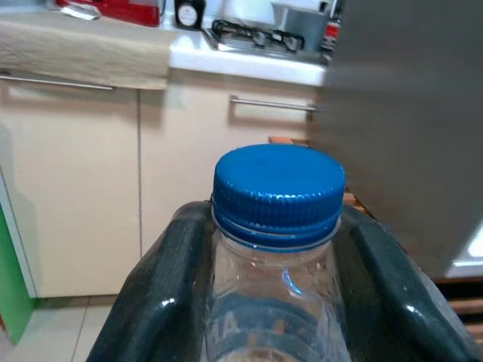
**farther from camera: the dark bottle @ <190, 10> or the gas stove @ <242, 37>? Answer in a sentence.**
The dark bottle sits farther back.

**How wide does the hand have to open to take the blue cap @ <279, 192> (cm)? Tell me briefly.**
Looks like 3cm.

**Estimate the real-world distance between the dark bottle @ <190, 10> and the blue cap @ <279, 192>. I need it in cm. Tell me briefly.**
About 104cm, straight-line.

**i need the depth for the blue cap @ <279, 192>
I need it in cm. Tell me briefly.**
6cm from the camera.

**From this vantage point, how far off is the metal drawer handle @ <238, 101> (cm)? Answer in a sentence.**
The metal drawer handle @ <238, 101> sits about 65cm away.

